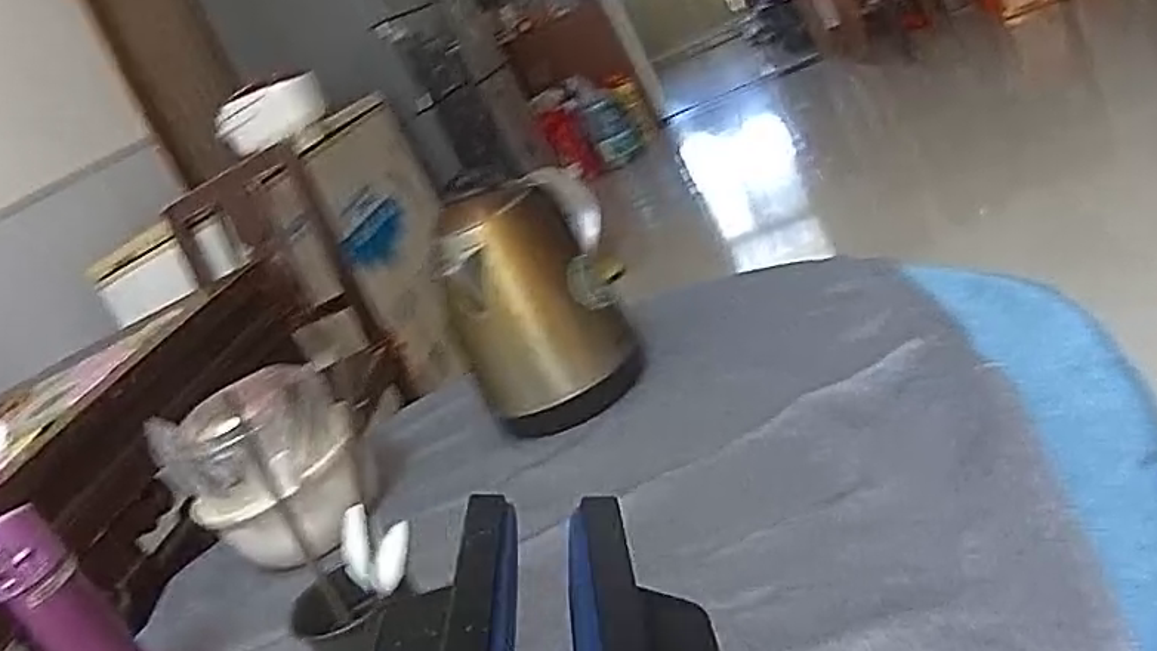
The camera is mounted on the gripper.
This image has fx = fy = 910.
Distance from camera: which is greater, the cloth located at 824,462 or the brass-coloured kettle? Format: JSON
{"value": "brass-coloured kettle"}
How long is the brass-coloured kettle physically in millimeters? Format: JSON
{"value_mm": 219}
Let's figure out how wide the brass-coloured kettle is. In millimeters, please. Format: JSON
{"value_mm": 150}
